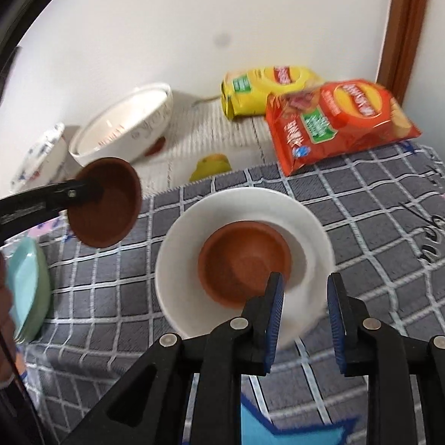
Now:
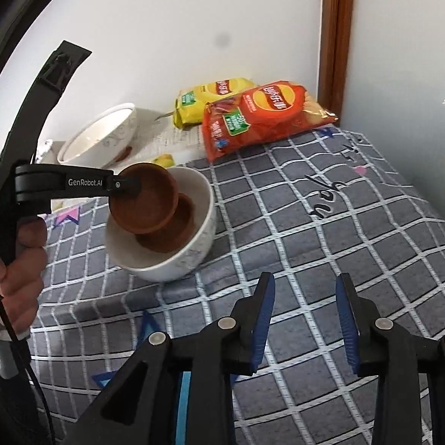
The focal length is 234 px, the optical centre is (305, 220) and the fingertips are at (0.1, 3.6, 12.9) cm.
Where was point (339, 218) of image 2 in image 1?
[444, 262]
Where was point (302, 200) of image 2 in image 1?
[407, 239]
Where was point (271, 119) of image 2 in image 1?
[359, 127]
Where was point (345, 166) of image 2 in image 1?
[438, 196]
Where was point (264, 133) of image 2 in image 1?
[349, 144]
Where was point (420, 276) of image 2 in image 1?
out of view
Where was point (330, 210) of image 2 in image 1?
[437, 254]
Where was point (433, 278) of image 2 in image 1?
out of view
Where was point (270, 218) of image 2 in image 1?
[376, 261]
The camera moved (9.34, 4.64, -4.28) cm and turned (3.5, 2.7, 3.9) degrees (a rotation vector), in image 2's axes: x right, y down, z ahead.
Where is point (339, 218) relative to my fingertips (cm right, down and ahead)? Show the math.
Same point in image 1: (444, 262)
Lens distortion: too large to triangulate
Depth ≈ 24.3 cm
Right of the camera = (x - centre x) × depth / focal length = (339 - 305) × 24.3 / 234 = 3.5 cm
Down from the camera = (y - centre y) × depth / focal length = (218 - 220) × 24.3 / 234 = -0.2 cm
From the fingertips = (right, down, depth) - fingertips = (3.5, -0.2, 24.3) - (0.1, 3.6, 12.9) = (3.4, -3.8, 11.4) cm
Between the fingers? no
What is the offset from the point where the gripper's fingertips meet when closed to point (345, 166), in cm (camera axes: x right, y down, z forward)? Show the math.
Same point in image 1: (438, 196)
Lens distortion: too large to triangulate
Depth ≈ 29.9 cm
Right of the camera = (x - centre x) × depth / focal length = (345 - 305) × 29.9 / 234 = 5.1 cm
Down from the camera = (y - centre y) × depth / focal length = (166 - 220) × 29.9 / 234 = -6.9 cm
From the fingertips = (right, down, depth) - fingertips = (5.1, -6.9, 29.9) - (0.1, 3.6, 12.9) = (5.0, -10.5, 17.0) cm
Between the fingers? no
